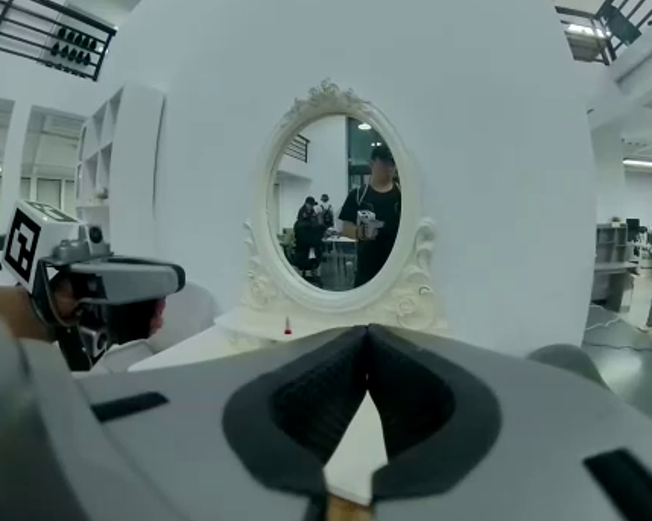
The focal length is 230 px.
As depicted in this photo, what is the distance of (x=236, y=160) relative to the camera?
0.811 metres

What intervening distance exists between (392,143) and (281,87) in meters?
0.468

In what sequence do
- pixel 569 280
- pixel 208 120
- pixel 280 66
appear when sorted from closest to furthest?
pixel 569 280
pixel 280 66
pixel 208 120

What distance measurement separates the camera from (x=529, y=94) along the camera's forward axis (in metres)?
0.378

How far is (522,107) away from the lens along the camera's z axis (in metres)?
0.398

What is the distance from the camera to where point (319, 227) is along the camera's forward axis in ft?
2.432

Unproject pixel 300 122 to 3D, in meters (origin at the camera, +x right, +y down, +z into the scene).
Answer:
(-0.097, -0.437, 0.659)

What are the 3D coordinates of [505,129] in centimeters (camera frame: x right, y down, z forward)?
(48.0, -34.1, 43.5)

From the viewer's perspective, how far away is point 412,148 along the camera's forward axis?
21.59 inches

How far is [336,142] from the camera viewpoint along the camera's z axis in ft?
2.145

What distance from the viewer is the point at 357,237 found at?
2.272ft

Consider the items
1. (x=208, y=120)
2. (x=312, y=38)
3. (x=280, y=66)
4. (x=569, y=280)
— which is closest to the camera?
(x=569, y=280)

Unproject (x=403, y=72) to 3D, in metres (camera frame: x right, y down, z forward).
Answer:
(0.211, -0.549, 0.505)

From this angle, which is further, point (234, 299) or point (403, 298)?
point (234, 299)

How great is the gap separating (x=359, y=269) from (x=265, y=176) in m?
0.446

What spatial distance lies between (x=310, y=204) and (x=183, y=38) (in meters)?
1.435

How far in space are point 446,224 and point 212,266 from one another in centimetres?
91.2

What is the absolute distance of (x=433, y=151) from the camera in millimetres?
528

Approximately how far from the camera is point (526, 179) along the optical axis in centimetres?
44.5

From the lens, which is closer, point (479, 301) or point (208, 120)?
point (479, 301)

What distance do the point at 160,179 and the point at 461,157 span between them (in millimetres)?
1398

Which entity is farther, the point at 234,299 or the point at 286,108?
the point at 234,299

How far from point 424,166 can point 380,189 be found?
14.3 cm
